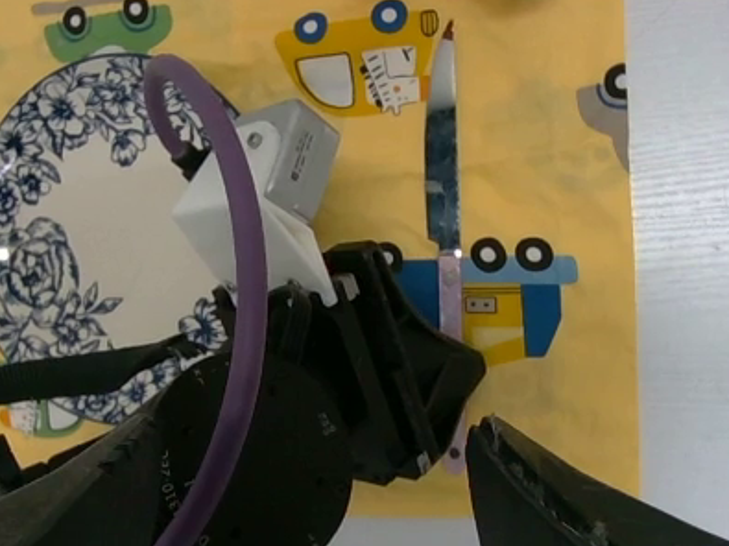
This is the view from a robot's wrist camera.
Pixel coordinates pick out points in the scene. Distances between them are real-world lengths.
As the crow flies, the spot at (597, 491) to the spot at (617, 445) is 28.0 cm.
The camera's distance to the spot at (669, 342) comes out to 35.2 cm.
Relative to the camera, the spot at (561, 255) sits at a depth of 36.4 cm.
